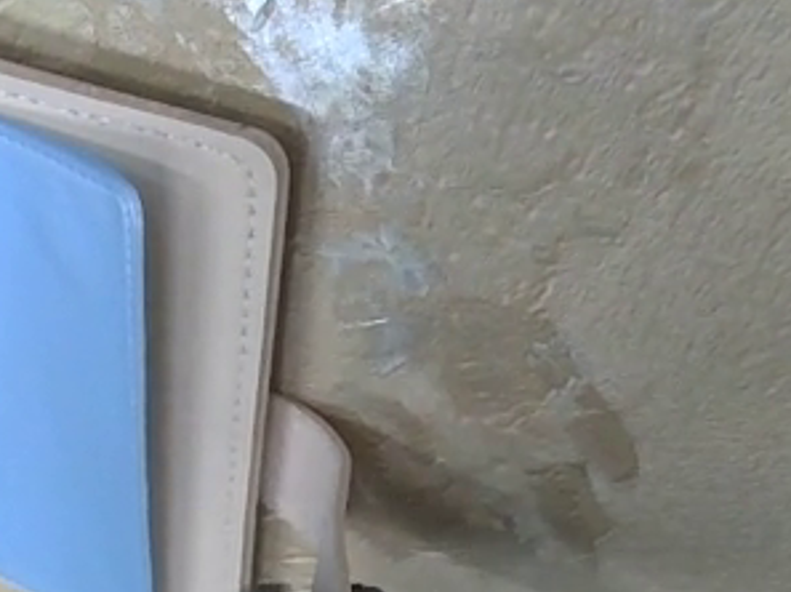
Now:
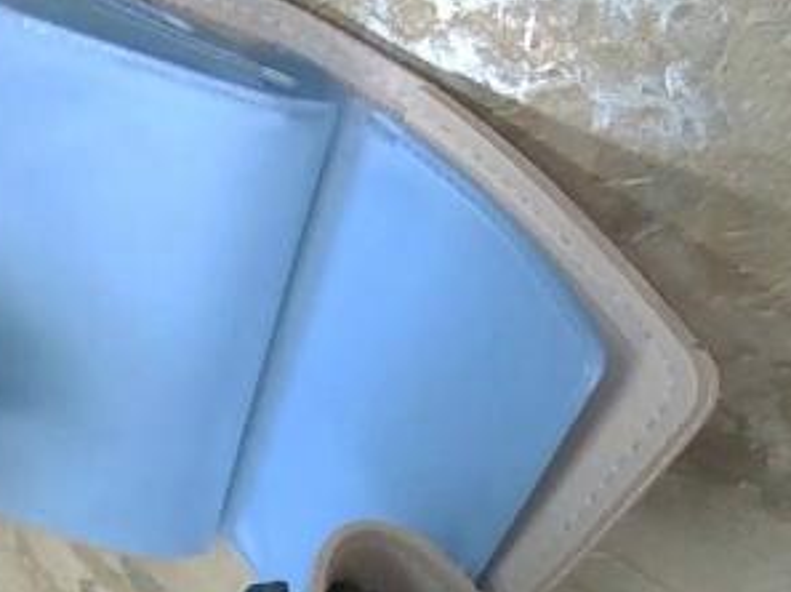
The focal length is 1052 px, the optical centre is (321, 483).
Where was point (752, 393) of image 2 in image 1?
[512, 496]
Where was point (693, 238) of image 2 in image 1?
[434, 369]
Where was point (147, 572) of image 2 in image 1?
out of view
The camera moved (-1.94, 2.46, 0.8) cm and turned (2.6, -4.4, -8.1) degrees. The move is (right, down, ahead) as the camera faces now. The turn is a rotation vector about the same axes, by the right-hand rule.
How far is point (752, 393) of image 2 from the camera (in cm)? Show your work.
Match in image 1: (512, 496)
Lens distortion: small
With the camera's turn undone = (512, 496) rotated by (-2.6, 4.4, 8.1) degrees = (590, 577)
Parallax in y = 577 - 393 = 184 px
Pixels from centre = 577 - 483 = 94 px
Depth = (focal length · move down - pixels from centre · move ahead) / parallax = (1052 · 2.46 - 94 · 0.8) / 184 = (2587.92 - 75.2) / 184 = 2512.72 / 184 = 13.7 cm
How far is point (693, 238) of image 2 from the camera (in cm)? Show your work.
Match in image 1: (434, 369)
Lens distortion: small
With the camera's turn undone = (434, 369) rotated by (-2.6, 4.4, 8.1) degrees = (528, 439)
Parallax in y = 439 - 238 = 201 px
Pixels from centre = 439 - 483 = -44 px
Depth = (focal length · move down - pixels from centre · move ahead) / parallax = (1052 · 2.46 - (-44) · 0.8) / 201 = (2587.92 - (-35.2)) / 201 = 2623.12 / 201 = 13.1 cm
